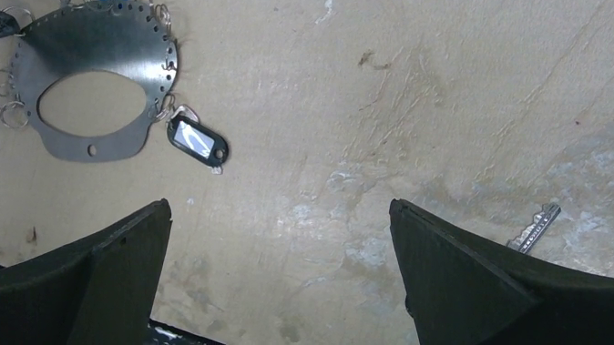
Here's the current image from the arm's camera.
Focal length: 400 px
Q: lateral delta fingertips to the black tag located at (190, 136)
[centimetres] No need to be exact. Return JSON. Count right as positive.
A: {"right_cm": -6}
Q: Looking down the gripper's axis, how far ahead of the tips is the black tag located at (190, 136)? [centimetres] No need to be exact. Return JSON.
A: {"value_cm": 10}
